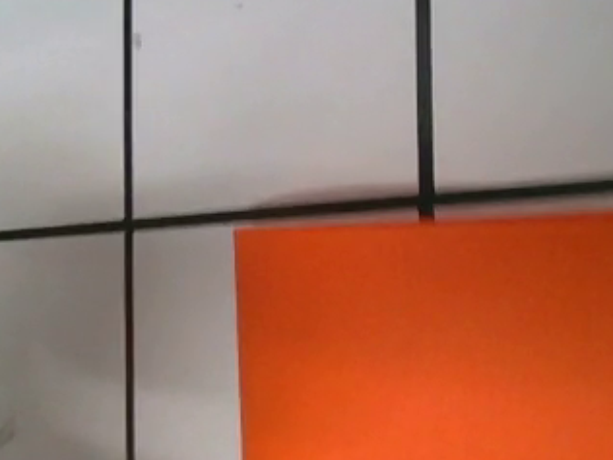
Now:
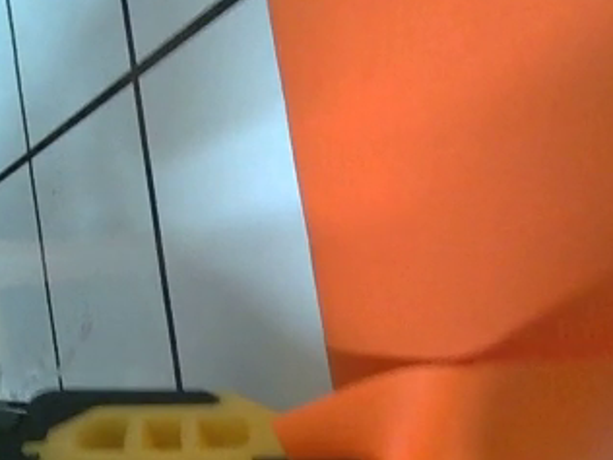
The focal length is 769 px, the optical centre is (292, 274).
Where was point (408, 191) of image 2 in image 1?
[430, 449]
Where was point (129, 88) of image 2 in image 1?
[118, 241]
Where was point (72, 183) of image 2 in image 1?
[14, 295]
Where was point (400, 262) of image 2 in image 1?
out of view
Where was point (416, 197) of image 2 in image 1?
[437, 456]
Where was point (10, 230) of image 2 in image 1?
out of view
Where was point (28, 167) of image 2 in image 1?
out of view
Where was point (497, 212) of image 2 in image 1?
out of view
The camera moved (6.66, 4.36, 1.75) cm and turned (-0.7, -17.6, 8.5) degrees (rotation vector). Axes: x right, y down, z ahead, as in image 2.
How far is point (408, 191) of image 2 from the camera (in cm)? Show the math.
Match in image 1: (430, 449)
Lens distortion: small
Without the rotation = (430, 449) rotated by (0.7, 17.6, -8.5) degrees = (723, 415)
Parallax in x = 723 - 408 = 315 px
Pixels from centre = 723 - 292 = 431 px
Depth = (focal length * move right - pixels from centre * move ahead) / parallax = (769 * 6.66 - 431 * 1.75) / 315 = (5121.54 - 754.25) / 315 = 4367.29 / 315 = 13.9 cm
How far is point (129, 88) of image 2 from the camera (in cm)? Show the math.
Match in image 1: (118, 241)
Lens distortion: small
Without the rotation = (118, 241) rotated by (0.7, 17.6, -8.5) degrees = (353, 241)
Parallax in x = 353 - 129 = 224 px
Pixels from centre = 353 - 292 = 61 px
Depth = (focal length * move right - pixels from centre * move ahead) / parallax = (769 * 6.66 - 61 * 1.75) / 224 = (5121.54 - 106.75) / 224 = 5014.79 / 224 = 22.4 cm
